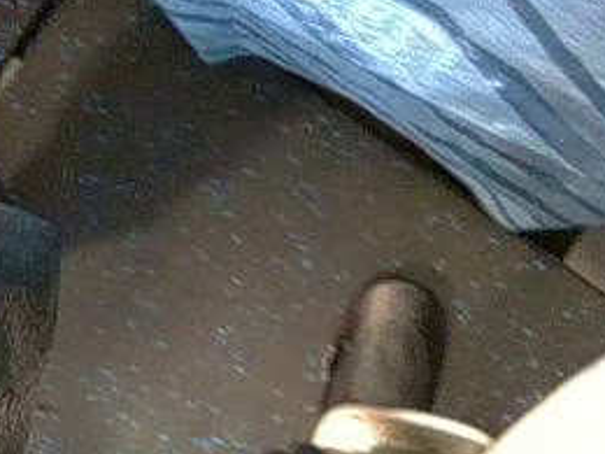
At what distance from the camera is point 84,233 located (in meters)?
0.646

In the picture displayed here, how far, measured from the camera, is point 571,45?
24.9 centimetres

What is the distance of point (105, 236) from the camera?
64.5 centimetres

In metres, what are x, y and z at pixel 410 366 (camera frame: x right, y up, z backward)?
(0.065, -0.085, -0.585)

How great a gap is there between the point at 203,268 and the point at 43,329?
549 mm

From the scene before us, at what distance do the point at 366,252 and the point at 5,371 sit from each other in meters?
0.557

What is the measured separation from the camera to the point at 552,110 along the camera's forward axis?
29.7 cm

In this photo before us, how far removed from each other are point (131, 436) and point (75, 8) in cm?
29.3

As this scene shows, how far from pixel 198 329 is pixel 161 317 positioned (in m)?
0.027

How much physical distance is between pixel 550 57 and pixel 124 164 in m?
0.421

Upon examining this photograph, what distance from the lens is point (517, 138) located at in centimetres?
33.2

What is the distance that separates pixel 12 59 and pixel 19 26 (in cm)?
2.2

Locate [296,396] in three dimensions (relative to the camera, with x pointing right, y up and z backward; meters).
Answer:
(-0.005, -0.114, -0.639)

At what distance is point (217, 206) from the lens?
25.08 inches

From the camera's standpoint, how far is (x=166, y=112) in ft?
2.083

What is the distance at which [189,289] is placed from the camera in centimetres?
64.2

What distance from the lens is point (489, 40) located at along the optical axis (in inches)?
11.15

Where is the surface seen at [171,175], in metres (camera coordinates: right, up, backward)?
(-0.089, 0.034, -0.638)
